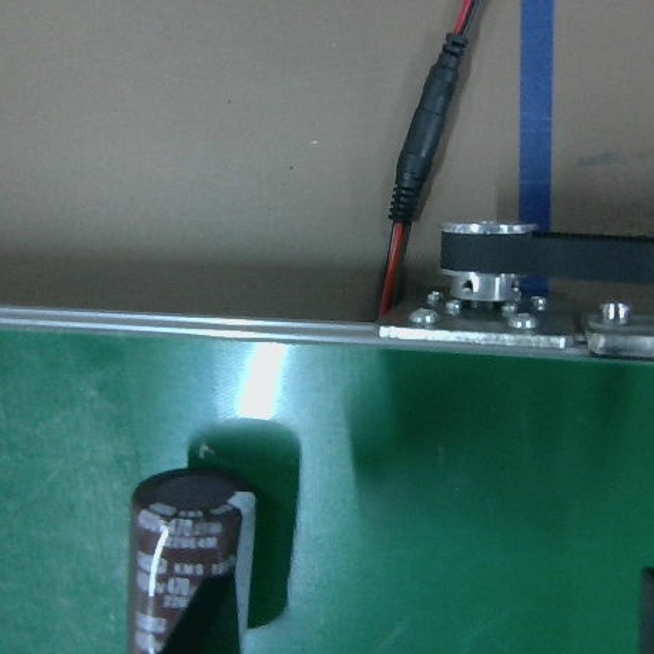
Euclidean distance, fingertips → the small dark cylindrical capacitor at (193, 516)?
61 mm from the fingertips.

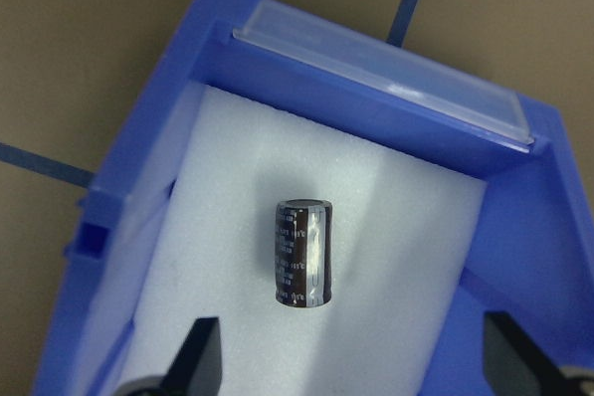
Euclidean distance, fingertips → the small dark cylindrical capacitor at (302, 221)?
75 mm from the fingertips.

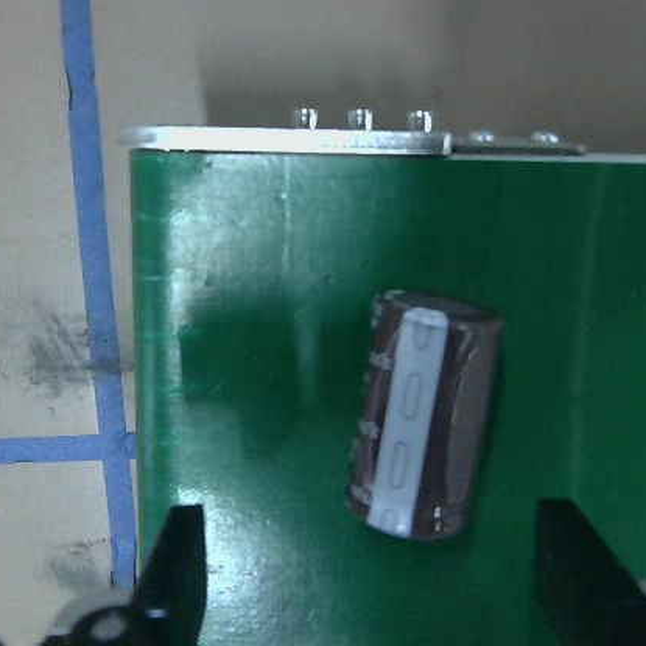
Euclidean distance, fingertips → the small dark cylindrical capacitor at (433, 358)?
44 mm from the fingertips.

